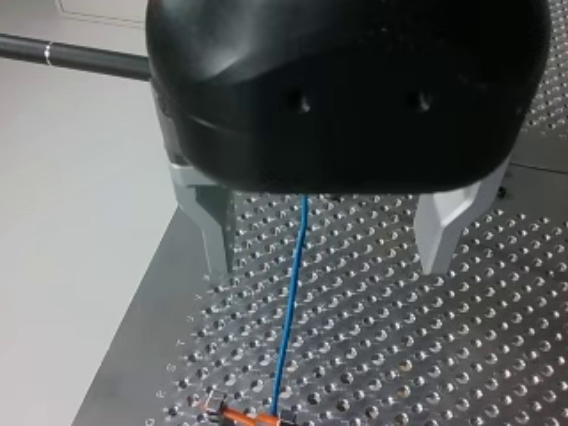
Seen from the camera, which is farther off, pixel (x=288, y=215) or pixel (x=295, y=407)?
pixel (x=288, y=215)
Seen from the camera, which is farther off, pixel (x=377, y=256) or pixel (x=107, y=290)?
pixel (x=107, y=290)
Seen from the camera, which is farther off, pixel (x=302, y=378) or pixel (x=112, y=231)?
pixel (x=112, y=231)
